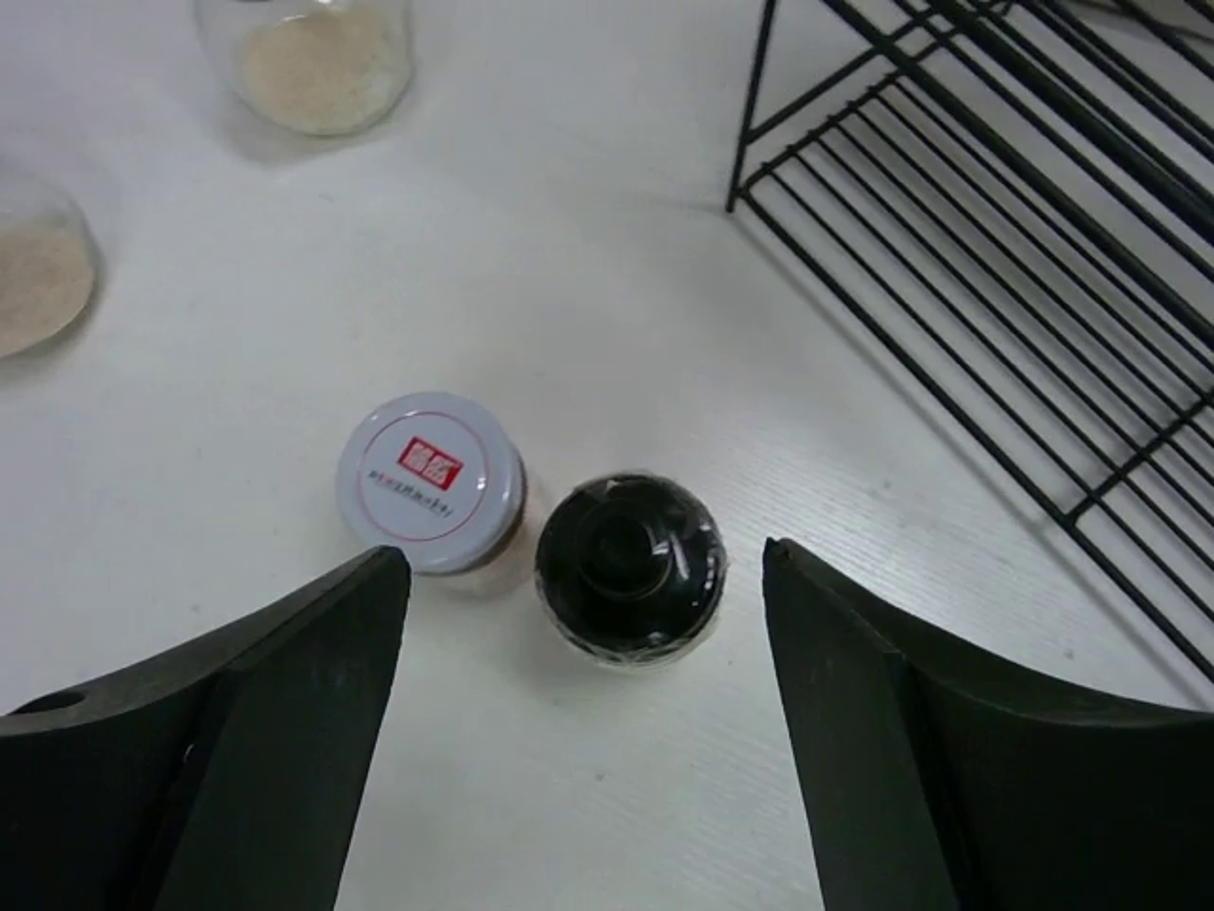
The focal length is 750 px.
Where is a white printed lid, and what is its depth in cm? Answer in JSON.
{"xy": [431, 484], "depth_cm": 24.9}
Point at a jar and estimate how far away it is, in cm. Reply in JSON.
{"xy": [323, 67], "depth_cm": 41.2}
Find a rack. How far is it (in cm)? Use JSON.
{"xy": [938, 175], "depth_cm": 37.7}
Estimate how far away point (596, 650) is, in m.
0.219
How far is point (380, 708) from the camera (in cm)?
13.0
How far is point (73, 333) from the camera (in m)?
0.378
